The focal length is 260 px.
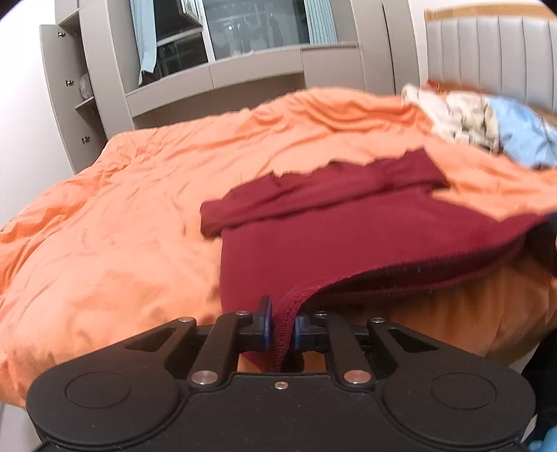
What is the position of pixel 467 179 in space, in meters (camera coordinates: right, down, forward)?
(0.406, -0.132, 0.456)

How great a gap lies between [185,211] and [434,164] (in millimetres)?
570

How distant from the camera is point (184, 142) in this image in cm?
106.4

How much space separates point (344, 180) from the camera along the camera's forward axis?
49.2cm

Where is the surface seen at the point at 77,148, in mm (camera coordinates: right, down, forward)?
(-1695, -750, 1552)

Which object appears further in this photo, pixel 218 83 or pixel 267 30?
pixel 267 30

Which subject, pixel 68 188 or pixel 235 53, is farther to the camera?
pixel 235 53

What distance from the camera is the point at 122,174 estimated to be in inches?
36.54

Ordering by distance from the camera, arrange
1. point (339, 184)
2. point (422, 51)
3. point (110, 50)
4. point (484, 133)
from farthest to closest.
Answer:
point (422, 51) → point (110, 50) → point (484, 133) → point (339, 184)

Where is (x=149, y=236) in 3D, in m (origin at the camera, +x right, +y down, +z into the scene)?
(-0.279, -0.006, 0.494)

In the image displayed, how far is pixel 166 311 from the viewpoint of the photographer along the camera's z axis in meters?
0.229

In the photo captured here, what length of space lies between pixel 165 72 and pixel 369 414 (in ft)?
9.359

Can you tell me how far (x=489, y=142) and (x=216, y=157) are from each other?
907 mm

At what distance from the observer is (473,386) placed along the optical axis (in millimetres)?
46

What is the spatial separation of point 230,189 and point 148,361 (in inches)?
20.41

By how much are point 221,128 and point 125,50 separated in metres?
1.544

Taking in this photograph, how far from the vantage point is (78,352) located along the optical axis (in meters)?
0.182

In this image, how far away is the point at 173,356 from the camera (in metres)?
0.069

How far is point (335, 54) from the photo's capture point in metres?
1.555

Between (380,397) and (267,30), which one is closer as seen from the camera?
(380,397)

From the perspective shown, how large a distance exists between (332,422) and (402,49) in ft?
7.757

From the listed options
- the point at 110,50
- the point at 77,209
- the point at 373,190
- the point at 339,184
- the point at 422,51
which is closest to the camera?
the point at 373,190

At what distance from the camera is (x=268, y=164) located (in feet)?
2.325
